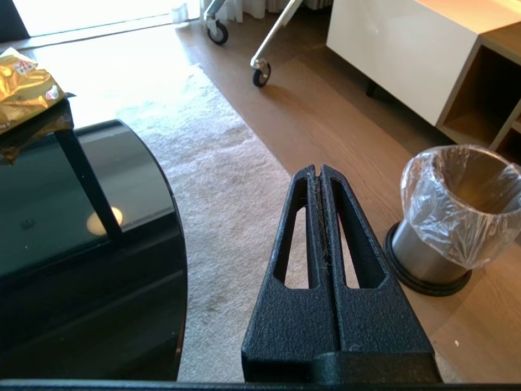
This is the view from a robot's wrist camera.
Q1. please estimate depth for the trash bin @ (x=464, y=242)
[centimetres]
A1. 64.7 centimetres

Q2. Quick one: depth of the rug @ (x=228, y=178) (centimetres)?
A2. 109.0 centimetres

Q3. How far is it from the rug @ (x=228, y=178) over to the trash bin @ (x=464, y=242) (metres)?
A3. 0.675 metres

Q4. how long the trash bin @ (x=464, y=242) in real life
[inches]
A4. 14.2 inches

